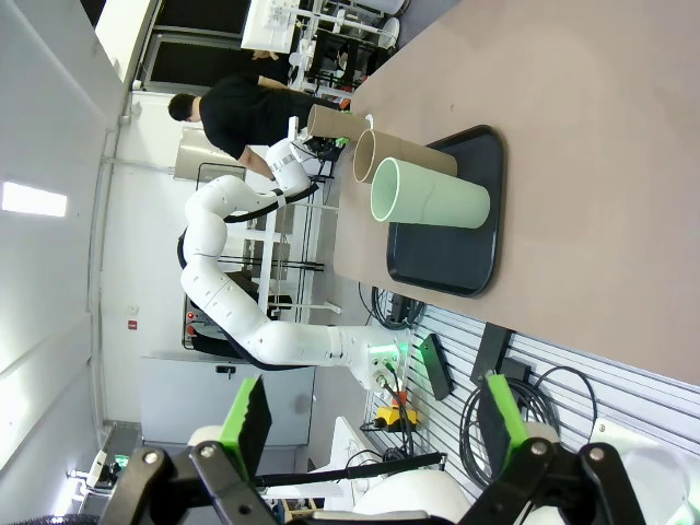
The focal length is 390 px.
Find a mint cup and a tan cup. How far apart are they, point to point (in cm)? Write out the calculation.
Mint cup: at (411, 194), depth ≈ 48.3 cm
Tan cup: at (377, 147), depth ≈ 55.7 cm
Difference across the image ≈ 9.4 cm
Depth difference = 55.7 − 48.3 = 7.4 cm
Distance = √(difference across the image² + depth difference²) = √(9.4² + 7.4²) = 12.0 cm
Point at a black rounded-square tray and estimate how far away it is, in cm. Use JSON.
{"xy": [448, 259], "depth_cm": 63.7}
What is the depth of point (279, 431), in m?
4.423
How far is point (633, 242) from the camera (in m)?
0.322
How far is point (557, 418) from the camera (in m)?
0.550
